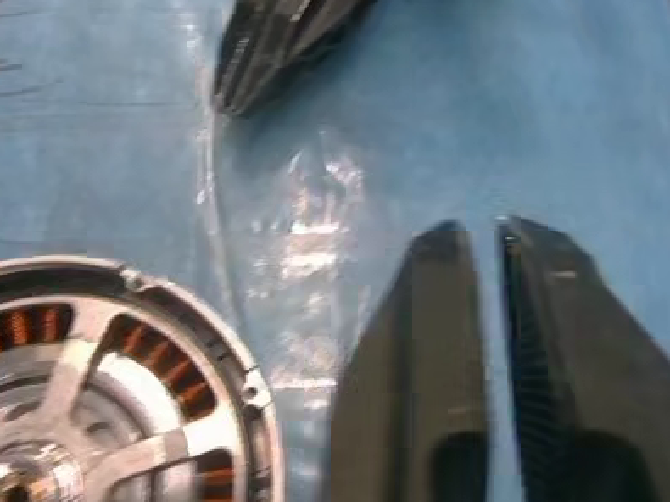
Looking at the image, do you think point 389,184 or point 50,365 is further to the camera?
point 389,184

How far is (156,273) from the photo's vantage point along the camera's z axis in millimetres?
184

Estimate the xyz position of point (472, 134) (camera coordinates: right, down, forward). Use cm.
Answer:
(4.5, -3.8, 21.3)

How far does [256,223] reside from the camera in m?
0.197

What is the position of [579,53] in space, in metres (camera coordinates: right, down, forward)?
(0.088, -0.071, 0.228)

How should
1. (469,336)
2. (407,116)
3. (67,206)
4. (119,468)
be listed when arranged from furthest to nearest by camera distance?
1. (407,116)
2. (67,206)
3. (119,468)
4. (469,336)

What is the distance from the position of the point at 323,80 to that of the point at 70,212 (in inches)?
3.35

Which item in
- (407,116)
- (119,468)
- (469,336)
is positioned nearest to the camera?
(469,336)

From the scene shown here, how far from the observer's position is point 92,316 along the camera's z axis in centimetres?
15.6

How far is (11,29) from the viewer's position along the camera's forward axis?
0.681 feet

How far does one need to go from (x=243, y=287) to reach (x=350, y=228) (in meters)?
0.035

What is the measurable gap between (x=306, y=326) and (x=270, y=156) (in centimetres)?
5.4

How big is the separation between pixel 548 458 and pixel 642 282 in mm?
152

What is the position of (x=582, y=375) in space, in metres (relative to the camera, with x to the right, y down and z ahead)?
(0.025, 0.012, 0.065)

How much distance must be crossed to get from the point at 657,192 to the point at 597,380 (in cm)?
17.1

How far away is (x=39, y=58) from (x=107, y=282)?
0.083 m

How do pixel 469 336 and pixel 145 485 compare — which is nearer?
pixel 469 336

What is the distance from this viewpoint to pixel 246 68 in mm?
180

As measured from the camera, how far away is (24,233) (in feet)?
0.603

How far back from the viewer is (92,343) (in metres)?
0.153

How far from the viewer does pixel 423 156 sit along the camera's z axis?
208 mm

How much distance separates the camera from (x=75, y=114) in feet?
0.649

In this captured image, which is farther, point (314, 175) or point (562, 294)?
point (314, 175)
